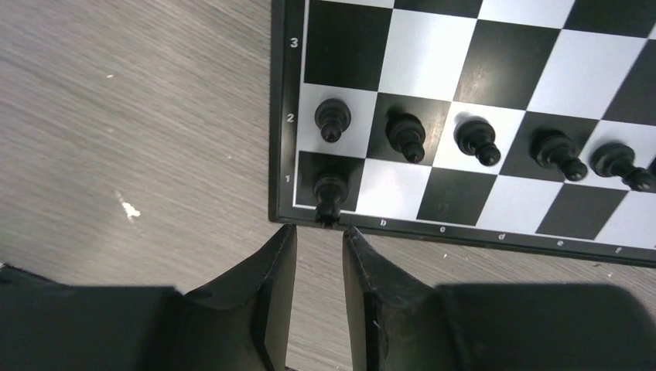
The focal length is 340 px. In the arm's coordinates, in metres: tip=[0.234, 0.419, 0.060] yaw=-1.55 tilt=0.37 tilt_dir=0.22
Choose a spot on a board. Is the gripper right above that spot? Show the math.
Board: at (541, 65)
Spot straight below the gripper: (318, 224)
Gap right in the picture: about 0.086 m
Gap up in the picture: about 0.067 m
Picture right, in the arm's axes = (cos(yaw), sin(yaw)) = (cos(-1.55), sin(-1.55)) = (0.021, -1.000)
Picture up, in the arm's axes = (-sin(yaw), cos(yaw)) = (1.000, 0.021)
Move = gap right * picture right + gap up * picture up = 0.086 * (0.021, -1.000) + 0.067 * (1.000, 0.021) = (0.069, -0.085) m
New position = tip + move = (0.234, 0.419) + (0.069, -0.085) = (0.303, 0.334) m
Distance to move = sqrt(0.069^2 + (-0.085)^2) = 0.109 m
Lined up (within 0.02 m)? 0.109 >= 0.02, so no
